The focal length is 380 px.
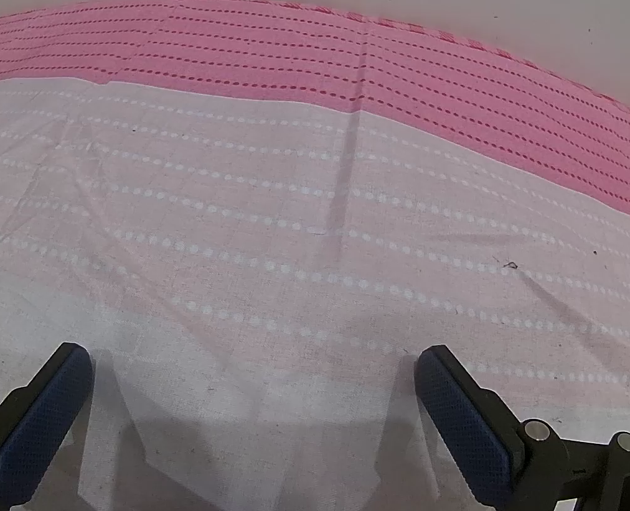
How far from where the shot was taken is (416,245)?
14.7 centimetres

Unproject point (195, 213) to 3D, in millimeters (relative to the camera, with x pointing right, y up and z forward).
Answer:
(-46, 16, 142)

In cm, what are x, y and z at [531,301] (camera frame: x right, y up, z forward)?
(9.0, -1.9, 14.0)

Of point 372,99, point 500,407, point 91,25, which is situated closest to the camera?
point 500,407

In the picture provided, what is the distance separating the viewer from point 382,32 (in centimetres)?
25.5

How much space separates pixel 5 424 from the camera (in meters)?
0.055

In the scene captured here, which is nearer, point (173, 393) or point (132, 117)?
point (173, 393)

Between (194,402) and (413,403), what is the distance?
0.067 m

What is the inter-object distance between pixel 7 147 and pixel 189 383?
0.166 metres

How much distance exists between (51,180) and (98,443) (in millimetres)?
120

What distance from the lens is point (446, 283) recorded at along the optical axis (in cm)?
13.9

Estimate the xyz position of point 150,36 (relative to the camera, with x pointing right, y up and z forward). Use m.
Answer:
(-0.113, 0.158, 0.223)

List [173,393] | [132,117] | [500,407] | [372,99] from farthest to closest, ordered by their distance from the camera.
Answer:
[372,99], [132,117], [173,393], [500,407]

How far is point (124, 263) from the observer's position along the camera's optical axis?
0.125 metres

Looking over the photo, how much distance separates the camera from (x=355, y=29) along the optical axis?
25.3cm

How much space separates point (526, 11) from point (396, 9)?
4.69 inches

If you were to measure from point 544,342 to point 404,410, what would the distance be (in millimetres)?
67

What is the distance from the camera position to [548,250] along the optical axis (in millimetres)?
156

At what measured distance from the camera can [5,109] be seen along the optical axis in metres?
0.169

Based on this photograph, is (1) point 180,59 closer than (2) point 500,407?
No

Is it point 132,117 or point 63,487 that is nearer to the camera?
point 63,487

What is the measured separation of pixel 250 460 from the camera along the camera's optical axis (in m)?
0.097

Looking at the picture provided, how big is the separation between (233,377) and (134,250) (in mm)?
60
